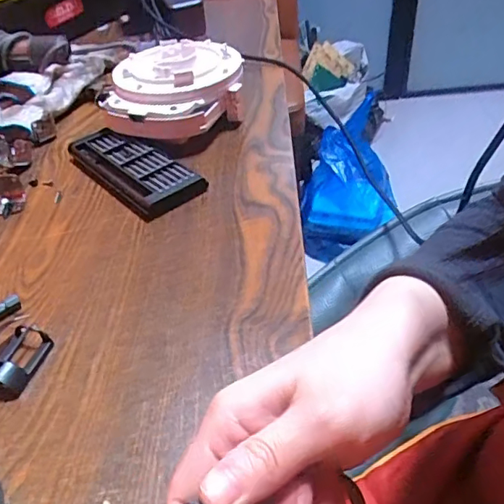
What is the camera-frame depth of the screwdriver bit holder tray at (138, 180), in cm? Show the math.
Edge pixels: (81, 137), (181, 205)
Physical span across the view ≈ 12.1 cm
Span in pixels = √((181 - 81)² + (205 - 137)²) = 121 px
Focal length ≈ 520 px
Distance from the camera = focal length · physical span / span in pixels = 520 · 12.1 / 121 = 52.0 cm
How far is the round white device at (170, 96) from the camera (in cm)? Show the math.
Edge pixels: (97, 100), (239, 100)
Physical span across the view ≈ 15.7 cm
Span in pixels = 239 - 97 = 142 px
Distance from the camera = focal length · physical span / span in pixels = 520 · 15.7 / 142 = 57.5 cm
